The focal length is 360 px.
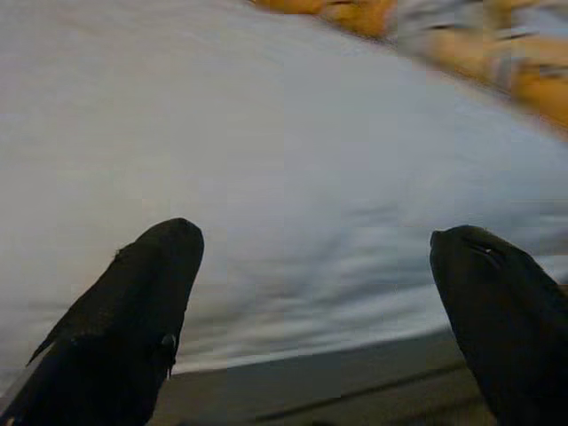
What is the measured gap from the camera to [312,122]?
0.431 metres

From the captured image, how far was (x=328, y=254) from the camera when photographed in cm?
34.0

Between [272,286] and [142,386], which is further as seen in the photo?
[272,286]

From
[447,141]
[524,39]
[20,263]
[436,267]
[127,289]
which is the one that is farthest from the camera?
[524,39]

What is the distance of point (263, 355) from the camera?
34.4 centimetres

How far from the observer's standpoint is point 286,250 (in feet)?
1.097

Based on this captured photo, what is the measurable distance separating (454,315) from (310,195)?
274 millimetres

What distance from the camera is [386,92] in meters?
0.475

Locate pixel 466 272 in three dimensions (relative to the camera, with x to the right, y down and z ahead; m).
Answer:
(0.042, 0.014, 0.084)

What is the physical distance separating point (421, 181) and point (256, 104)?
0.225 meters

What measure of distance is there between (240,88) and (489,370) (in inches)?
18.76

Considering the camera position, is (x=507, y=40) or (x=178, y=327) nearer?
(x=178, y=327)

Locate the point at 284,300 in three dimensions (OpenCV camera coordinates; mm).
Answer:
(-2, 81, 337)

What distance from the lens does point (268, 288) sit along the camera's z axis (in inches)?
13.05

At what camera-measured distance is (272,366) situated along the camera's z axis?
1.172 ft

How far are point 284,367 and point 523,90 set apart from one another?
1.357 feet

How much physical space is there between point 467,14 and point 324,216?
0.385 metres

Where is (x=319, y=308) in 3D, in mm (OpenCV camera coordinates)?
(32, 90, 345)

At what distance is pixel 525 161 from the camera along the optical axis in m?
0.385

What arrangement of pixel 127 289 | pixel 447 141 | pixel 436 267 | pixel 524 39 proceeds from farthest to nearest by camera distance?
1. pixel 524 39
2. pixel 447 141
3. pixel 436 267
4. pixel 127 289

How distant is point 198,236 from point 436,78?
490 mm

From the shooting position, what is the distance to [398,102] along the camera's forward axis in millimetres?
457

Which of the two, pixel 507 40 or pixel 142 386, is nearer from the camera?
pixel 142 386
